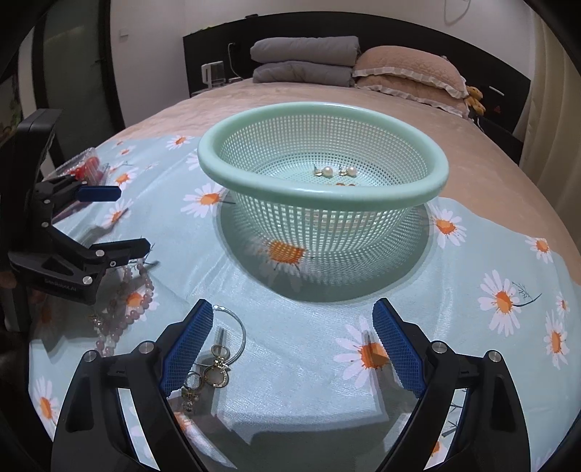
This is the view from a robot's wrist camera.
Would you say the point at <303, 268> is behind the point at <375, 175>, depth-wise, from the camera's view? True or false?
false

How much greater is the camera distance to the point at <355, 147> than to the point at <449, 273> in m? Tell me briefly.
by 0.100 m

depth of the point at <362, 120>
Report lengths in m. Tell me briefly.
0.225 m or so.

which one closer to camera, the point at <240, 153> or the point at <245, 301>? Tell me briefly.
Looks like the point at <245, 301>.

